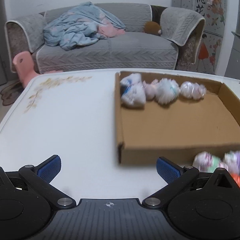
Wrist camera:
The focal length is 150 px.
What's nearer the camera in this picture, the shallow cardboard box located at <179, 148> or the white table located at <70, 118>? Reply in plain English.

The shallow cardboard box, it seems.

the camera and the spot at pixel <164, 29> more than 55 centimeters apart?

yes

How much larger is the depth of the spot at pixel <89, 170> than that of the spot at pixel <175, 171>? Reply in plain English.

The spot at pixel <89, 170> sits 12.0 centimeters further back.

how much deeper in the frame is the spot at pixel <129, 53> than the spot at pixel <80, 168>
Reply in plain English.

Just about 84.8 centimeters.

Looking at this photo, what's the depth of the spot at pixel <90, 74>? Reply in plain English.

About 46.1 centimeters from the camera.

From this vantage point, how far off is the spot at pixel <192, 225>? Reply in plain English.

About 4.0 centimeters.

